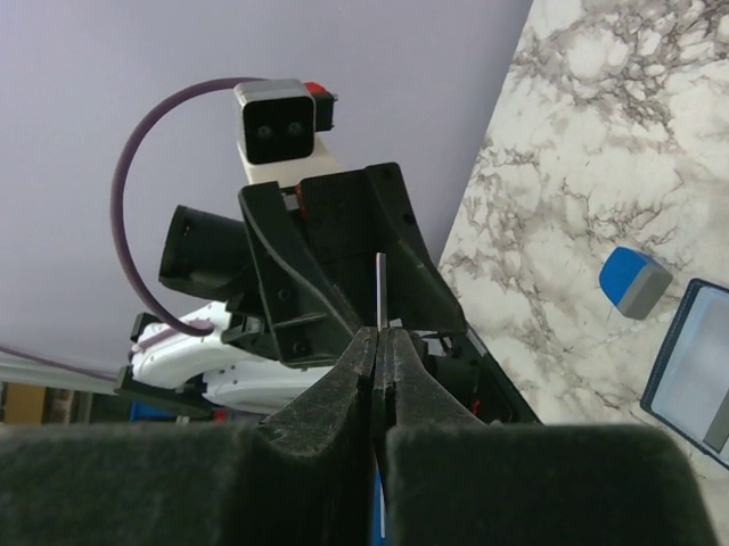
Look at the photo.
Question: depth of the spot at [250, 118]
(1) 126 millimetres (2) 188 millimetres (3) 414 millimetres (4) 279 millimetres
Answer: (4) 279 millimetres

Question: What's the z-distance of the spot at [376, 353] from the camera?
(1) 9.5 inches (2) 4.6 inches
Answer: (2) 4.6 inches

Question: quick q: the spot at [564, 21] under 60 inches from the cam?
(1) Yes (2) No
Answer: (1) Yes

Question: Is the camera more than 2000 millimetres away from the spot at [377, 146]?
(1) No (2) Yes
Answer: (1) No

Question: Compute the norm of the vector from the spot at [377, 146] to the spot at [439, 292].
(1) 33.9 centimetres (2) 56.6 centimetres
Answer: (2) 56.6 centimetres

